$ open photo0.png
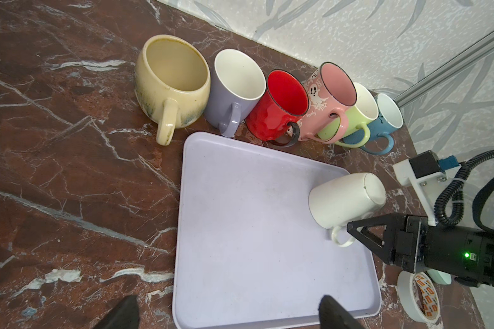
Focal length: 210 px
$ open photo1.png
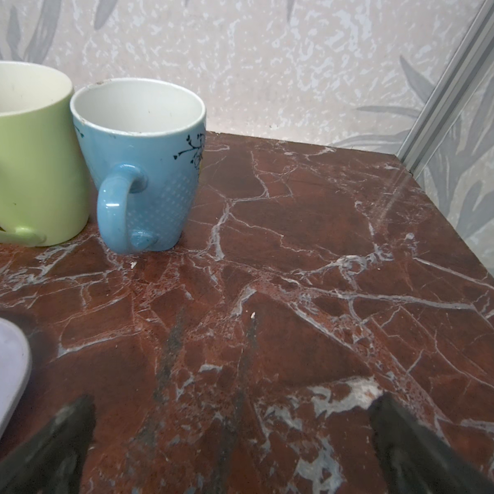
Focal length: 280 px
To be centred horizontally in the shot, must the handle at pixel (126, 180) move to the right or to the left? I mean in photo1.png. right
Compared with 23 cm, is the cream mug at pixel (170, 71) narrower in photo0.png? yes
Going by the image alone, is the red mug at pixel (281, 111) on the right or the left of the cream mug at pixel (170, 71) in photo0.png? right
